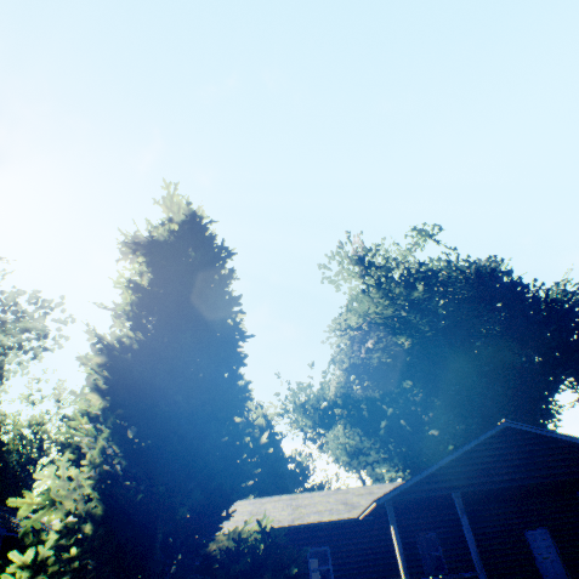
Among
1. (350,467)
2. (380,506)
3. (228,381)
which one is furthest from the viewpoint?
(350,467)

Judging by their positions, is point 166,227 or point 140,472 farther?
point 166,227

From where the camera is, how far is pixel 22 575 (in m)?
5.96

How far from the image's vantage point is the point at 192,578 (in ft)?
23.7

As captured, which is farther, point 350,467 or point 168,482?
point 350,467

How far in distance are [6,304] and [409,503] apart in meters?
28.6

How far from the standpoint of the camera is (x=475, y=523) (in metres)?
17.2

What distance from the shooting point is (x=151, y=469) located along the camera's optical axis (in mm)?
8228

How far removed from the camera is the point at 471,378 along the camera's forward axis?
102ft

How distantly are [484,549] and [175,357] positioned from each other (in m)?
16.9

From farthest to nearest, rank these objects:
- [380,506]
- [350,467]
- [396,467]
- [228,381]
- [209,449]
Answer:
[350,467] → [396,467] → [380,506] → [228,381] → [209,449]

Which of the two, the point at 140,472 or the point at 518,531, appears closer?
the point at 140,472

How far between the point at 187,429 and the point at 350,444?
1294 inches

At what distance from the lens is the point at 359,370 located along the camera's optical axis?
31.0 metres

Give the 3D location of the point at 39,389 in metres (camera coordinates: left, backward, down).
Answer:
(26.27, -39.47, 10.63)

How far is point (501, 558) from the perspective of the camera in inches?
643

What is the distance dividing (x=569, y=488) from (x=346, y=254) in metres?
22.8

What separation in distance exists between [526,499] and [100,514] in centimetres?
1969

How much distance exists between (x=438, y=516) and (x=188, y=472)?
49.4ft

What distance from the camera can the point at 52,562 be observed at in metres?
5.80

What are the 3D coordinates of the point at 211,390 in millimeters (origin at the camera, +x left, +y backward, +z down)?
(1799, -8741, 2367)

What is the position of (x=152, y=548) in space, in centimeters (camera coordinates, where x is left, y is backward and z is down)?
(239, -633, 452)

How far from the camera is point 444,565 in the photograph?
1623cm
